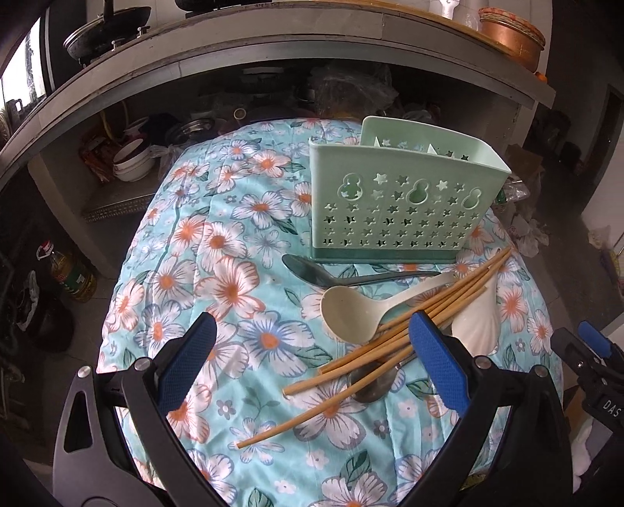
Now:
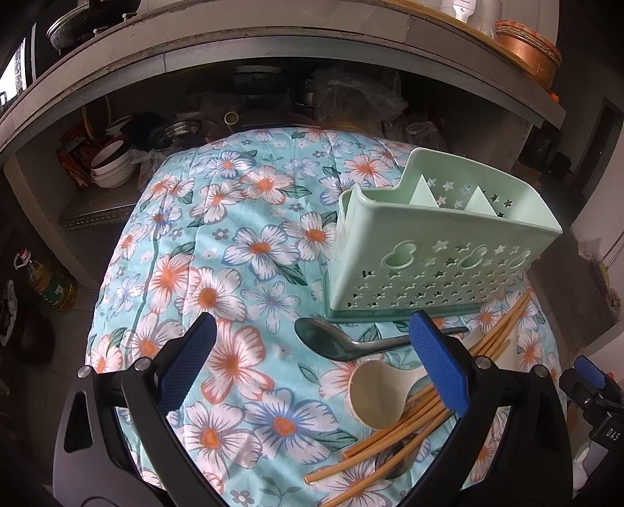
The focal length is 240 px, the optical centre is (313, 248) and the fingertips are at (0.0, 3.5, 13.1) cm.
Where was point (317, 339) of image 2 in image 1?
[300, 269]
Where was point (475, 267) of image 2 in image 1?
[425, 203]
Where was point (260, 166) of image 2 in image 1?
[263, 150]
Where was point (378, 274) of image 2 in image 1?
[340, 207]
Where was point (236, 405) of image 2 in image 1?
[232, 322]
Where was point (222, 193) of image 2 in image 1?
[232, 171]
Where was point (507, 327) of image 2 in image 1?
[484, 276]
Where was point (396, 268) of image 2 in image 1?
[352, 200]
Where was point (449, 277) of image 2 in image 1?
[404, 213]
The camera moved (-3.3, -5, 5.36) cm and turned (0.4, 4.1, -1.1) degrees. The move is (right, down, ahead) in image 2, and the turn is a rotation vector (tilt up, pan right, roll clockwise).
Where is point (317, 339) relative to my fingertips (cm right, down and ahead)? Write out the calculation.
Same point in image 1: (300, 269)
Lens distortion: small
Corrected for the turn = (300, 269) rotated by (-0.4, -4.1, 1.1) degrees = (282, 270)
Parallax in y = 270 − 339 = -69 px
Pixels from centre = 270 − 248 = 22 px
Depth = (focal length × move down − pixels from centre × move ahead) ÷ parallax = (240 × (-5) − 22 × 5.36) ÷ (-69) = (-1200 − 117.92) ÷ (-69) = -1317.92 ÷ (-69) = 19.1 cm
Right of the camera ≈ 0.3 cm
Down from the camera ≈ 7.7 cm
From the fingertips = (right, down, depth) − fingertips = (0.3, 7.7, 19.1) − (0.0, 3.5, 13.1) = (0.3, 4.2, 6.0) cm
Between the fingers? no
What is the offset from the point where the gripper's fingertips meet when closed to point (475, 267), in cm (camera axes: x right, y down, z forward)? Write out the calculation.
Same point in image 1: (425, 203)
Lens distortion: too large to triangulate
Estimated depth ≈ 14.6 cm
Right of the camera ≈ 11.8 cm
Down from the camera ≈ 1.4 cm
From the fingertips = (right, down, depth) − fingertips = (11.8, 1.4, 14.6) − (0.0, 3.5, 13.1) = (11.8, -2.1, 1.5) cm
Between the fingers? no
